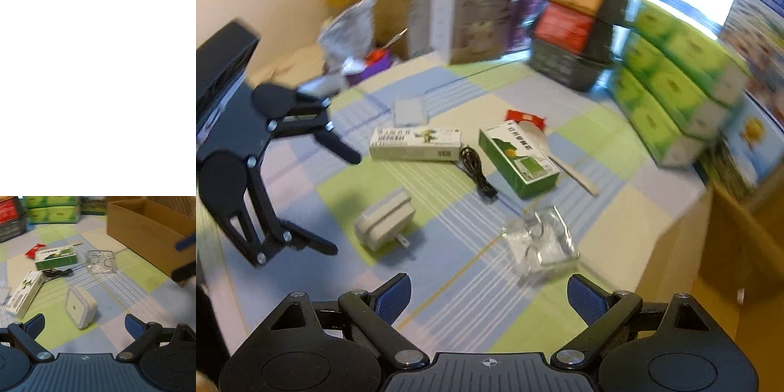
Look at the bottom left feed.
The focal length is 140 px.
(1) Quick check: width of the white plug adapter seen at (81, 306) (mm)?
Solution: 69
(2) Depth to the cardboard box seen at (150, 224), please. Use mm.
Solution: 318
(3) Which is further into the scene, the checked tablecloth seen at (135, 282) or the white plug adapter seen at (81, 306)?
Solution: checked tablecloth
